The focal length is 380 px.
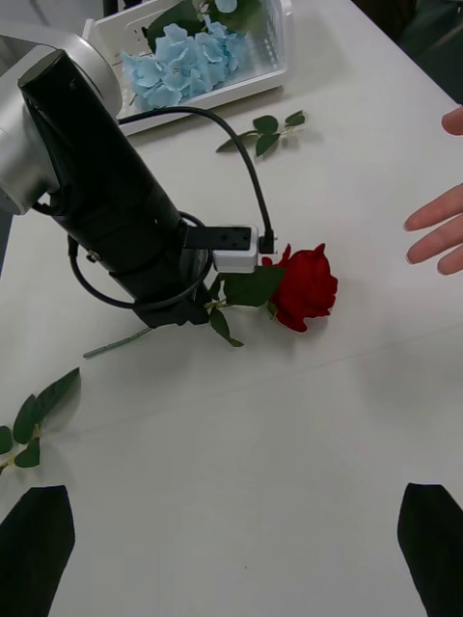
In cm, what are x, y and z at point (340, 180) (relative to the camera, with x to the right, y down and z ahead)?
(15.4, -17.4, 50.8)

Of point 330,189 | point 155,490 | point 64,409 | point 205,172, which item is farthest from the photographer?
point 205,172

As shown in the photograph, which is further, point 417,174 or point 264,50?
point 264,50

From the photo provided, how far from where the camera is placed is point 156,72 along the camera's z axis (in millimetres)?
604

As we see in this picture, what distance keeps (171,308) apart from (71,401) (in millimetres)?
187

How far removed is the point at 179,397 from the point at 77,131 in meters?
0.271

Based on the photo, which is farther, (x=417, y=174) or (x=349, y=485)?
(x=417, y=174)

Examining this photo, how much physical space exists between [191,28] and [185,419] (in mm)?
611

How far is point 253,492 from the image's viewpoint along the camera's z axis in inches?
13.38

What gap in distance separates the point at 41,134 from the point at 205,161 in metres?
0.405

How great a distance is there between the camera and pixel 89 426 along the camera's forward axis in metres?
0.418

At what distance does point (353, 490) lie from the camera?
31.9cm

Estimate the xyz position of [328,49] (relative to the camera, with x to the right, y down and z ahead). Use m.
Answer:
(0.186, -0.476, 0.685)

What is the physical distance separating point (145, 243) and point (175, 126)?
1.545 ft

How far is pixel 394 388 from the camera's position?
352 millimetres

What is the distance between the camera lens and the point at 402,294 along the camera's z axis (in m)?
0.399

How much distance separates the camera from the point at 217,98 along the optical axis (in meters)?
0.638

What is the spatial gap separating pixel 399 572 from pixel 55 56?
1.390ft

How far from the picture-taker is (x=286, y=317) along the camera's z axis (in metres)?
0.394

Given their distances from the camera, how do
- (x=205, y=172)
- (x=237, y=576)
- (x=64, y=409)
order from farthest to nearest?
1. (x=205, y=172)
2. (x=64, y=409)
3. (x=237, y=576)

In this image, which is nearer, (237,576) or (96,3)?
(237,576)

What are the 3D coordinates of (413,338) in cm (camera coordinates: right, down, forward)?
(18.4, 2.9, 37.2)

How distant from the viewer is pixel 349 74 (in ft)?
2.058
